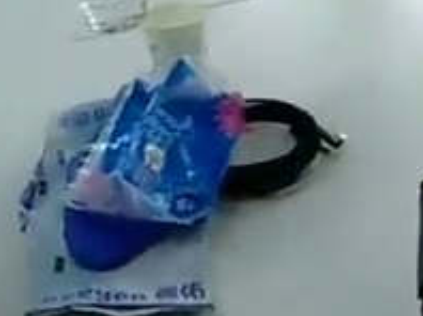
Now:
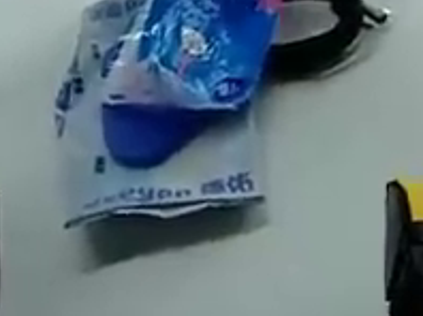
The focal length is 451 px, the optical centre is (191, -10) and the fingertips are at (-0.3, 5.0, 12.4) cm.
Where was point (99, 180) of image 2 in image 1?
[58, 278]
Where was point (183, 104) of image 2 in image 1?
[142, 216]
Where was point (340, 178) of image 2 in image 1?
[289, 293]
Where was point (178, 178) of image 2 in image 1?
[134, 283]
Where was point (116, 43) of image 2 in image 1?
[81, 152]
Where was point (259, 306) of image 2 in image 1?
out of view
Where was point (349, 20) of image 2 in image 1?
[306, 144]
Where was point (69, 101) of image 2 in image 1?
[33, 201]
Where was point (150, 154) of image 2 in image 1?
[108, 259]
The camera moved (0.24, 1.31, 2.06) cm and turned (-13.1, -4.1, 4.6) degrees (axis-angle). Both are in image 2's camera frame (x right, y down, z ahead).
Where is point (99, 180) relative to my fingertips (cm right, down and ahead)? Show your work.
Same point in image 1: (58, 278)
Lens distortion: too large to triangulate
Depth by eye: about 23.8 cm
Right of the camera: about -5.3 cm
Down from the camera: about 10.8 cm
From the fingertips = (right, down, depth) - fingertips = (-5.3, 10.8, 23.8) - (-0.3, 5.0, 12.4) = (-5.0, 5.8, 11.4) cm
Between the fingers? no
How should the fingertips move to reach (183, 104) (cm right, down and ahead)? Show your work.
Same point in image 1: (142, 216)
Lens distortion: too large to triangulate
Depth by eye: about 26.1 cm
Right of the camera: about -0.5 cm
Down from the camera: about 6.8 cm
From the fingertips = (right, down, depth) - fingertips = (-0.5, 6.8, 26.1) - (-0.3, 5.0, 12.4) = (-0.2, 1.8, 13.7) cm
Between the fingers? no
